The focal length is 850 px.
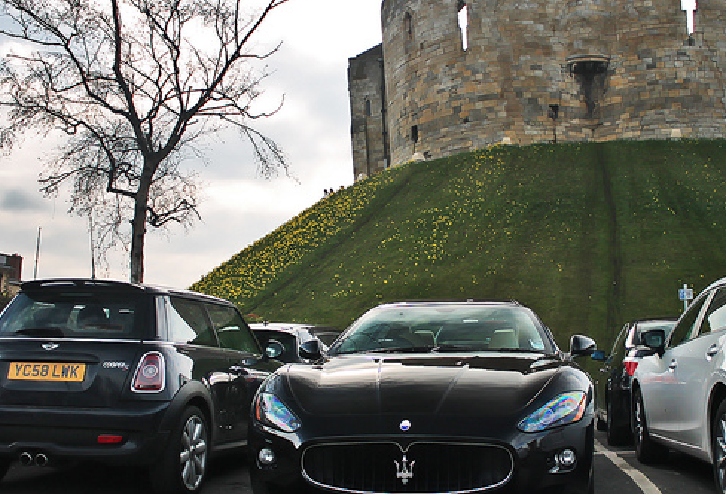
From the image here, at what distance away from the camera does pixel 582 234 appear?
34.5 m

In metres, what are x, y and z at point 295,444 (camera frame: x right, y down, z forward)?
(-0.38, 1.10, 4.76)

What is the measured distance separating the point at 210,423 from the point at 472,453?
8.66ft

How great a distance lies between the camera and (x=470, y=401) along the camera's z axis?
15.9 feet

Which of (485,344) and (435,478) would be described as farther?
(485,344)

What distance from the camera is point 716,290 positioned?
6.70m

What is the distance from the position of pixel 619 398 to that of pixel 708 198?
29811mm

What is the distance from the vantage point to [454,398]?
16.0 ft

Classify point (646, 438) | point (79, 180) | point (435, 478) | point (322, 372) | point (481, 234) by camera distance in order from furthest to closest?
1. point (481, 234)
2. point (79, 180)
3. point (646, 438)
4. point (322, 372)
5. point (435, 478)

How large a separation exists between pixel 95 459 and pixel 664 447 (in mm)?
5144

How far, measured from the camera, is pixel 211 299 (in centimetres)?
755

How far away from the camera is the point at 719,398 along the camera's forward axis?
5738mm

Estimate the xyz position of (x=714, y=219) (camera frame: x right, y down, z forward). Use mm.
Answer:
(14106, -1107, 34861)

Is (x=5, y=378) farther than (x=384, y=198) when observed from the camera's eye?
No

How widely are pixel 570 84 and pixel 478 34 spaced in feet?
19.4

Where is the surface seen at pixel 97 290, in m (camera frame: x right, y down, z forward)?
(-1.98, 0.33, 6.27)

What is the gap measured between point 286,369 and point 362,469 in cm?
116

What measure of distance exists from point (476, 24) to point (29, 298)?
4531 cm

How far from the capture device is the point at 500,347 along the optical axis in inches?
241

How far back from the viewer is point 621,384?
973 cm

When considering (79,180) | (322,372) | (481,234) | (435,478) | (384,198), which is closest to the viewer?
(435,478)

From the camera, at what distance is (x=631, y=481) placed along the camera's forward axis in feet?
23.1

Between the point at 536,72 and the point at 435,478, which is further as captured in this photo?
the point at 536,72
